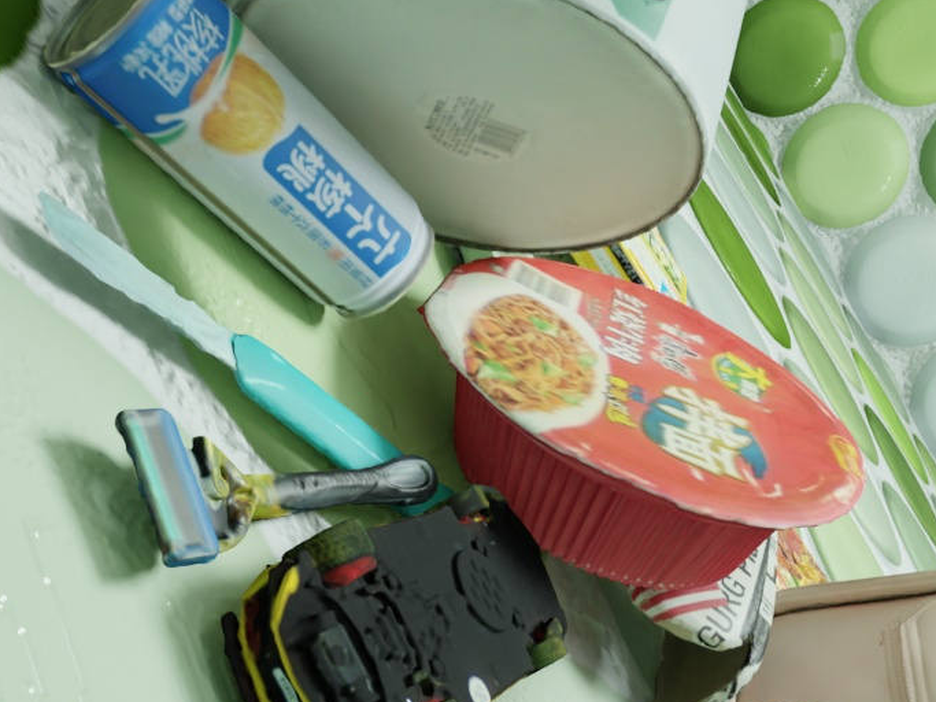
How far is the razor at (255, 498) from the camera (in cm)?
37.6
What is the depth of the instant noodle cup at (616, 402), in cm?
52.5
